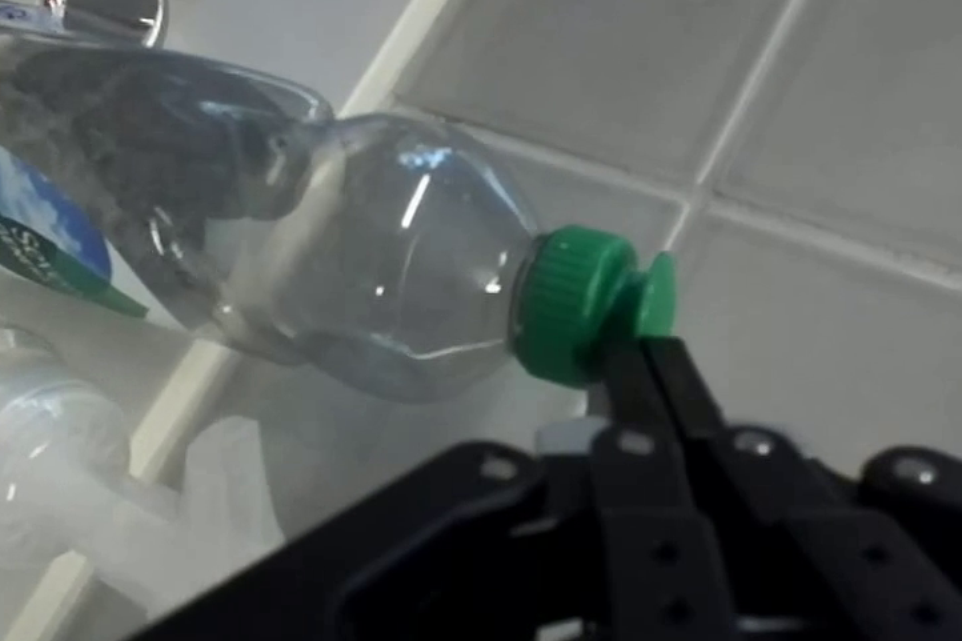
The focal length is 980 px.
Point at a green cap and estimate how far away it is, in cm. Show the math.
Position in the image: (585, 308)
Endpoints: (578, 385), (613, 234)
Size in pixels = √((613 − 578)² + (385 − 234)²) = 155 px
Actual size ≈ 2.8 cm
Depth = focal length × actual size / size in pixels = 980 × 2.8 / 155 = 17.7 cm
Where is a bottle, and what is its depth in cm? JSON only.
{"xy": [147, 175], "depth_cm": 18.6}
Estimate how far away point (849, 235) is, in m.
0.234
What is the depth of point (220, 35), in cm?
31.4
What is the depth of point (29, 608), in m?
0.247
